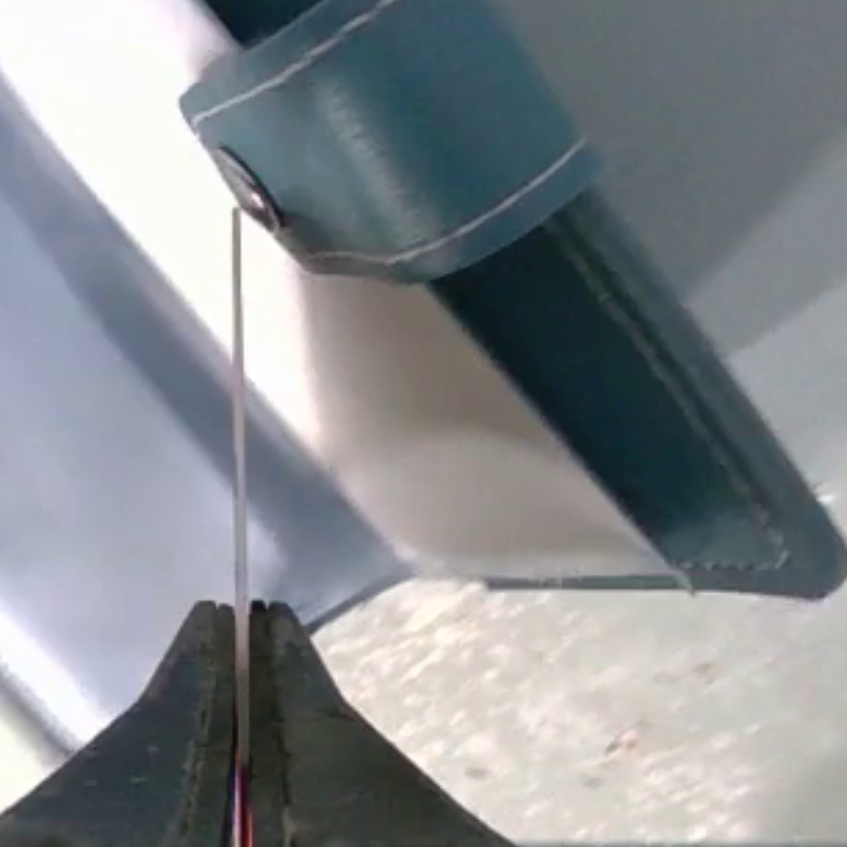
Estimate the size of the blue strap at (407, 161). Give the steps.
Real size ~ 2.1 cm
Edge pixels: (307, 13), (474, 260)
Size in pixels = sqrt((474 - 307)**2 + (260 - 13)**2) = 298 px
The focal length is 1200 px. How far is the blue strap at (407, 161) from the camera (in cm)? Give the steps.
Depth = focal length * real size / size in pixels = 1200 * 2.1 / 298 = 8.5 cm
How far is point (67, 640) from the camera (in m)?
0.192
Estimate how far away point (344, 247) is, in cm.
9.8
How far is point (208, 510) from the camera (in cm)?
16.9
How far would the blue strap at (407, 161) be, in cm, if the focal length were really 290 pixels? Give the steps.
Depth = focal length * real size / size in pixels = 290 * 2.1 / 298 = 2.0 cm
